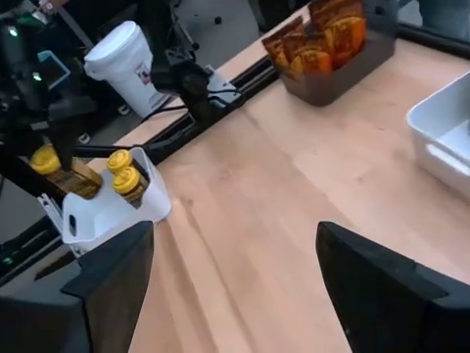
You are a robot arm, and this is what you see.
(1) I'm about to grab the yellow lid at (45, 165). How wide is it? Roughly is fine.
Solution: 39 mm
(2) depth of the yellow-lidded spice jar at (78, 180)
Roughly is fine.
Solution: 510 mm
